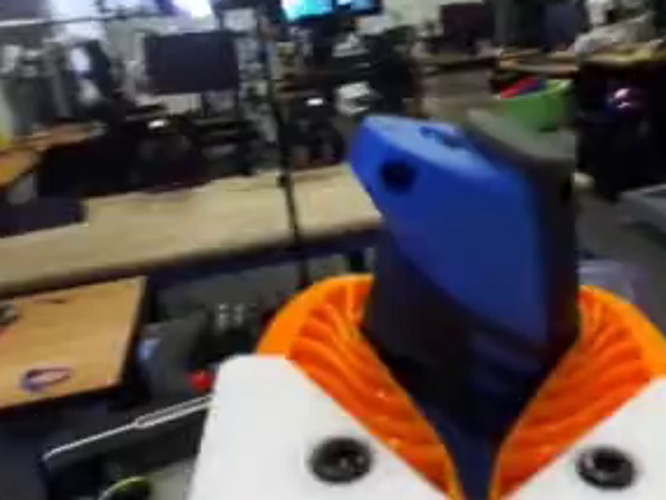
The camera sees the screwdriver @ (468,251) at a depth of 0.16 meters.
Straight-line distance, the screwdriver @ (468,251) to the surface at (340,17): 5.85 meters.
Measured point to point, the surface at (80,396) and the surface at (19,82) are 4.03 meters apart.
